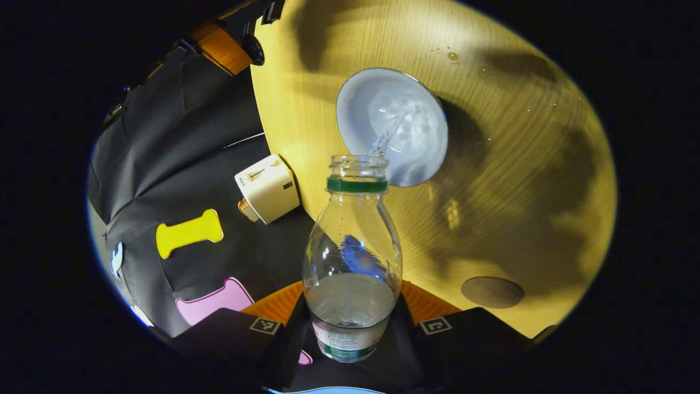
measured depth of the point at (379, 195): 84 mm
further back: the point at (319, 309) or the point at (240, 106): the point at (240, 106)
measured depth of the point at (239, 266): 404 mm
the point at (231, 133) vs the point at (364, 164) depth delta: 435 mm
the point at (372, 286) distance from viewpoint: 77 mm
